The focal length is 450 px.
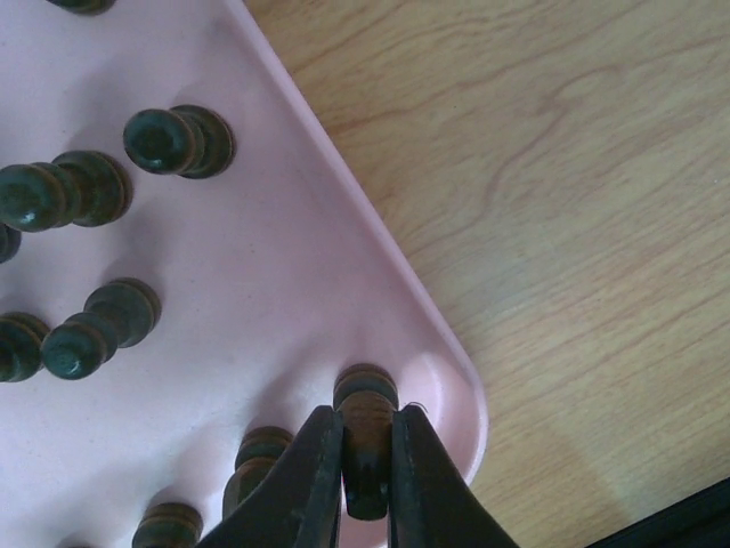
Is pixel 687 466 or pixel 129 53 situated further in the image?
pixel 687 466

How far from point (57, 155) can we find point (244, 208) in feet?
0.137

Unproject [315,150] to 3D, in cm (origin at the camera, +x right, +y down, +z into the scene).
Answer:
(-1.1, -2.7, 10.0)

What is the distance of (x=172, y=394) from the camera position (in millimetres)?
114

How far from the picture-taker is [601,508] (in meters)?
0.135

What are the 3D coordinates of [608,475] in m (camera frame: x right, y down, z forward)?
(0.073, 0.060, 0.132)

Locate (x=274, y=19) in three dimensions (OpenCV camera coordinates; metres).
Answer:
(-0.020, -0.054, 0.095)

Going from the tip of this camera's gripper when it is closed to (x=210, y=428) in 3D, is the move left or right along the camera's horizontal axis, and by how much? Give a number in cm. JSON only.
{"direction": "left", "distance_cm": 4.2}

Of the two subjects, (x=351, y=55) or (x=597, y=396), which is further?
(x=597, y=396)

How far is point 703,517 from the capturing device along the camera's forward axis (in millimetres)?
138

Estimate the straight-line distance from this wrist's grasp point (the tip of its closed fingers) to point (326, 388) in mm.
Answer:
24

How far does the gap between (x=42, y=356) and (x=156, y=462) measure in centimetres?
5.2

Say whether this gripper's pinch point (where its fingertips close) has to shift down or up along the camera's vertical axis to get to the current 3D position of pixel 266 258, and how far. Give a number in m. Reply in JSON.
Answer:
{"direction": "up", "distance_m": 0.037}

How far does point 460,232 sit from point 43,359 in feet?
0.299

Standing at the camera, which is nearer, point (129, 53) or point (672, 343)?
point (129, 53)

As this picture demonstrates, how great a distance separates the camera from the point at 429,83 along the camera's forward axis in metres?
0.101

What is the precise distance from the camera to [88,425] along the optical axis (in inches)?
4.52

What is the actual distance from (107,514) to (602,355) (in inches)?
5.64

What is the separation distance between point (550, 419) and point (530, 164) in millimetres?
71

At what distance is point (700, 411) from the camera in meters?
0.128

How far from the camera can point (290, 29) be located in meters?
0.096

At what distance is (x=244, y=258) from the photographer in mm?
106

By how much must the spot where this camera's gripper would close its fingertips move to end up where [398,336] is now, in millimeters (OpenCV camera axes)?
(7, -18, 18)

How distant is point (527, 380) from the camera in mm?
122

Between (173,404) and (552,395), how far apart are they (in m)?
0.102
